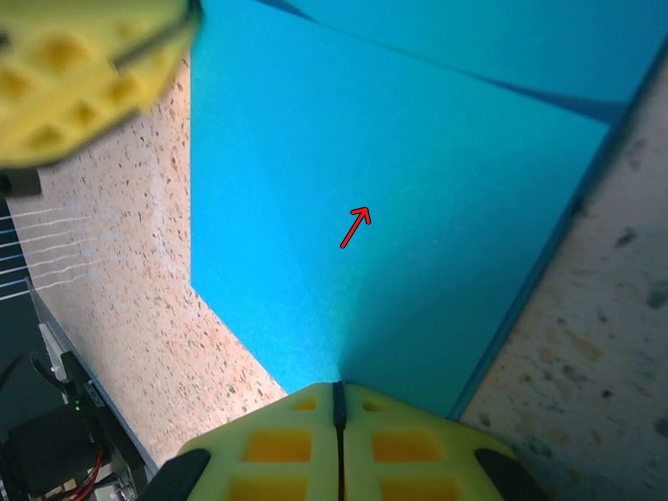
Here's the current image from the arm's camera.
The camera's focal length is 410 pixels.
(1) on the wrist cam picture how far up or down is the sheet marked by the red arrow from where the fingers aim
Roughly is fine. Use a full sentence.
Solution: To bring the jaws onto the sheet marked by the red arrow vertically in the wrist view, the gripper should travel 2 inches up.
